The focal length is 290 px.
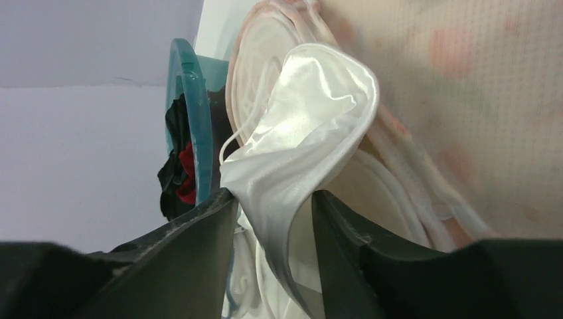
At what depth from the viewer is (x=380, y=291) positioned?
56mm

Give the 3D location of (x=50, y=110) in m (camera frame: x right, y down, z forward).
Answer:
(-0.592, -0.125, 0.736)

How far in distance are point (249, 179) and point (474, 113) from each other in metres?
0.107

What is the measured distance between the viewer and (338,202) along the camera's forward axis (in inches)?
4.65

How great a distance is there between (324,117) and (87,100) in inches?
33.16

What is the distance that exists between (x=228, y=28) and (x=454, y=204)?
1.340 feet

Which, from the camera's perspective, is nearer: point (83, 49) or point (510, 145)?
point (510, 145)

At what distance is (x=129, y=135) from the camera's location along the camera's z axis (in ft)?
2.598

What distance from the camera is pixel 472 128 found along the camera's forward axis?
129 millimetres

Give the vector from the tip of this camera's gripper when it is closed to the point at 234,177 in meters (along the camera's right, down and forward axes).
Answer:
(-0.021, -0.009, 0.001)

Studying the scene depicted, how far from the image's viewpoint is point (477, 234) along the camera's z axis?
0.389 feet

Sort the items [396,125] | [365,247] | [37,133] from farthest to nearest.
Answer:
[37,133]
[396,125]
[365,247]

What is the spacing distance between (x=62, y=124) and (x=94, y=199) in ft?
0.707

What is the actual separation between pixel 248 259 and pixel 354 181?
29.5 centimetres

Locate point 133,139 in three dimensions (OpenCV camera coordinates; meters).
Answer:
(-0.403, -0.053, 0.793)

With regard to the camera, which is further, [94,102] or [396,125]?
[94,102]

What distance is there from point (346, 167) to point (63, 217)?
0.762 meters

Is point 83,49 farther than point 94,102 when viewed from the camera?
No

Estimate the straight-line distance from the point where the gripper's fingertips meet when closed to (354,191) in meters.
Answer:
0.053

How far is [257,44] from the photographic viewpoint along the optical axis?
0.282m

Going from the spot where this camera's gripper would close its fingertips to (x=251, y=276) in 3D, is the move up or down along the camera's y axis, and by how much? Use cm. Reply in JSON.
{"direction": "down", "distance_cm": 14.8}

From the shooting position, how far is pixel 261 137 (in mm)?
175

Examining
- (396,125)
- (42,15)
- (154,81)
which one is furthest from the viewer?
(154,81)

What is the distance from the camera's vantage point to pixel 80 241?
2.221 feet

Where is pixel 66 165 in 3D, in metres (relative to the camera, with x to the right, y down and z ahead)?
(-0.533, 0.015, 0.714)

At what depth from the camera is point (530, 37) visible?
0.349ft

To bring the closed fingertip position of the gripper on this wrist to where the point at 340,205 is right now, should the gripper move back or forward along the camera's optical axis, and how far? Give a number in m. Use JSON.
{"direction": "back", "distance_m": 0.034}
